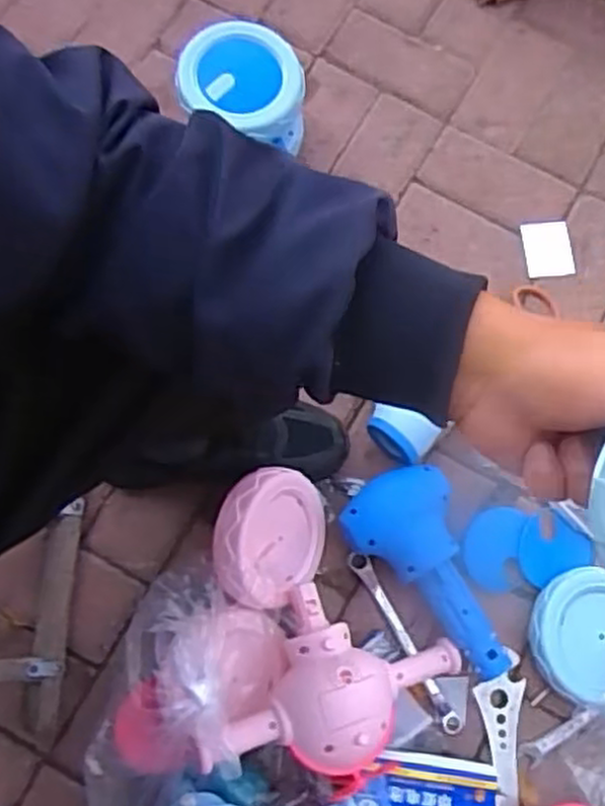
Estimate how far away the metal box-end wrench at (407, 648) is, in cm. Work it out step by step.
Edge pixels: (353, 553), (458, 733)
Real span across the view ≈ 23.0 cm
Span in the image = √((458 - 353)² + (733 - 553)²) = 208 px
Focal length ≈ 760 px
Depth = focal length × real span / span in the image = 760 × 23.0 / 208 = 84.0 cm
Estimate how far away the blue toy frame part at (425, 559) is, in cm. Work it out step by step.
Edge pixels: (404, 466), (481, 680)
Real span across the view ≈ 24.7 cm
Span in the image = √((481 - 404)² + (680 - 466)²) = 227 px
Depth = focal length × real span / span in the image = 760 × 24.7 / 227 = 82.7 cm
